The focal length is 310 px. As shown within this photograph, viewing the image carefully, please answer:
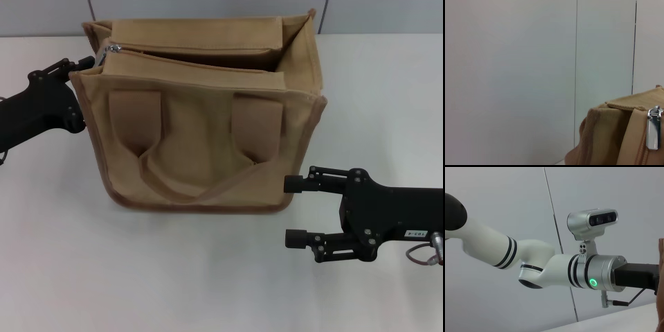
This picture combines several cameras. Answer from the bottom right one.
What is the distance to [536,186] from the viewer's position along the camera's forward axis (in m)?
0.828

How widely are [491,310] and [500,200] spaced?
11.59 inches

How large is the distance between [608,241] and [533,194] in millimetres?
241

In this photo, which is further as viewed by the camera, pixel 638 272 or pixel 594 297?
pixel 594 297

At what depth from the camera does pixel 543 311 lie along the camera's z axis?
86.2 centimetres

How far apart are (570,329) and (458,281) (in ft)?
1.048

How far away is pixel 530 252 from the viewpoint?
0.603m

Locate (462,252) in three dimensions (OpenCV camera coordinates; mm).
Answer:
(-238, 7, 827)

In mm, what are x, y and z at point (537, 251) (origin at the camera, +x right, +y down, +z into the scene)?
(-32, 3, 606)

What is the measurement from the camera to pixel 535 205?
0.834 m

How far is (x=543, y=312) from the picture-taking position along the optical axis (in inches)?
33.97

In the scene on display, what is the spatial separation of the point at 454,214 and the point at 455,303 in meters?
0.410

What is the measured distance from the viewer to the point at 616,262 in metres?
0.501

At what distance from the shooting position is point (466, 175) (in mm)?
810

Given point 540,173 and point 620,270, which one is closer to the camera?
point 620,270

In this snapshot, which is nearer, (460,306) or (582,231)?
(582,231)

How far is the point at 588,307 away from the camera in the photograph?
2.861 feet

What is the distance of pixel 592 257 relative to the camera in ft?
1.748

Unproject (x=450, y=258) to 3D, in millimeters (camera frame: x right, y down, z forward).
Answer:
(-268, 23, 826)

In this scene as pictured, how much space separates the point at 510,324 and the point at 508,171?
405 mm

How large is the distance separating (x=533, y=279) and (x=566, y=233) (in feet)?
0.902
